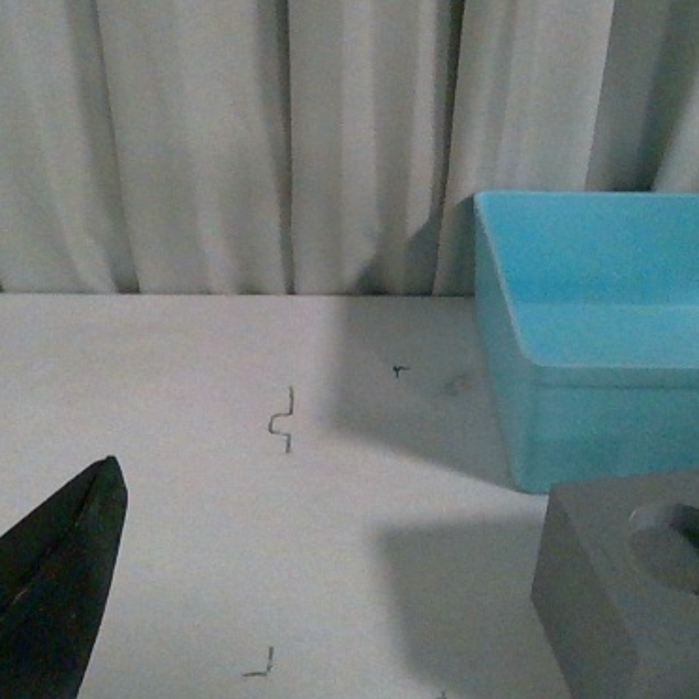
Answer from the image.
sideways move needed to align with the recessed cube, in m? Leave out the unit. Positive means right.
+0.109
How far forward must the end effector still travel before its fingertips draw even with the recessed cube, in m? Leave out the unit.
0.118
